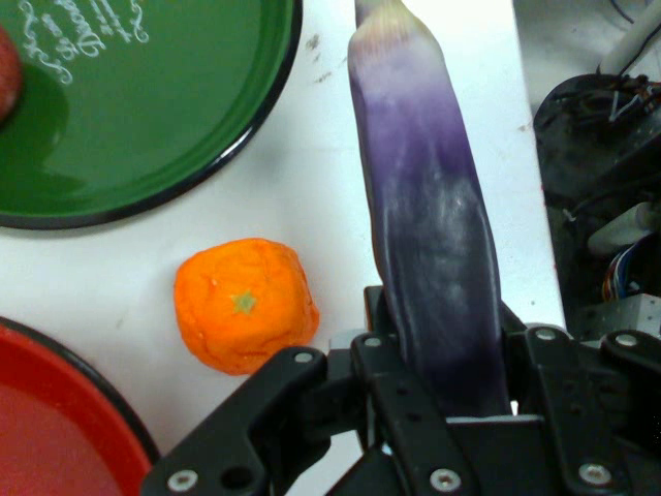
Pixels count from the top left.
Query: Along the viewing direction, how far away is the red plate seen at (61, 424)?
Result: 28.0 cm.
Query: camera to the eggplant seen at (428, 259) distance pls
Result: 16.0 cm.
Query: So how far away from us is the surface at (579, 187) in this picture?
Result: 72.9 cm.
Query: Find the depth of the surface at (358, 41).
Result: 17.5 cm.
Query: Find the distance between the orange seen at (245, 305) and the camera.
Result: 24.9 cm.
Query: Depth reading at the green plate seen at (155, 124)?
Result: 31.2 cm.
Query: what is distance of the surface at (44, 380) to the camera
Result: 27.1 cm.
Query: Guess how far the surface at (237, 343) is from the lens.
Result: 24.8 cm.
